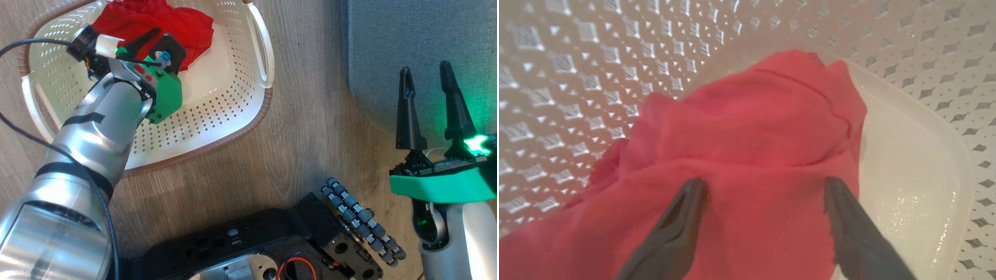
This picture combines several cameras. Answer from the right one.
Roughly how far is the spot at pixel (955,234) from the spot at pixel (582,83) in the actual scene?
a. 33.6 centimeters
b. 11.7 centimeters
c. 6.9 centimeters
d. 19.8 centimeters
d.
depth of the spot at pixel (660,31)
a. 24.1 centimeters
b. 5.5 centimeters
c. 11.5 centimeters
c.
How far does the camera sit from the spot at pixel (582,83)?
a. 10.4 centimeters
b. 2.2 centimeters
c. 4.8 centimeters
a.
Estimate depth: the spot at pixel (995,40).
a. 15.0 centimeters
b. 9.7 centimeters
b.
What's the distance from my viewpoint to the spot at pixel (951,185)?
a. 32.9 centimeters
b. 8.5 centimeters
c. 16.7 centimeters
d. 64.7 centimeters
c.
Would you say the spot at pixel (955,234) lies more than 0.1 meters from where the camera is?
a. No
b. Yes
b.
